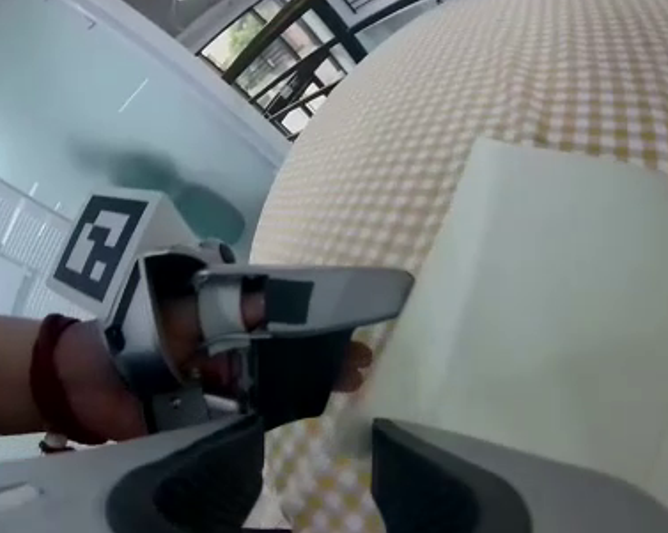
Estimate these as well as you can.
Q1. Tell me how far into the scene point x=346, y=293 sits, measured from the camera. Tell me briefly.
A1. Maybe 12.2 cm.

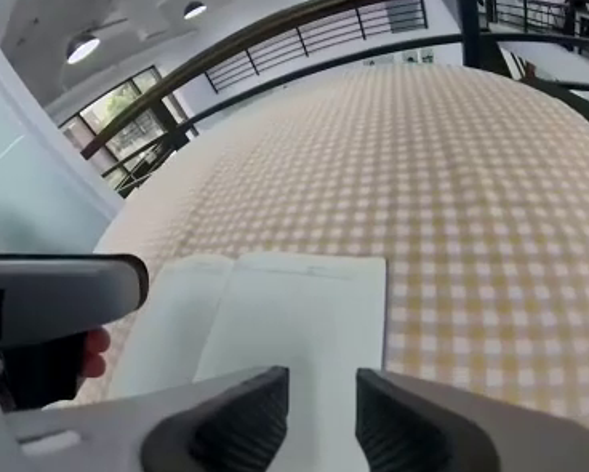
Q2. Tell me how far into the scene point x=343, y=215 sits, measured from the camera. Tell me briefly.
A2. Maybe 24.3 cm.

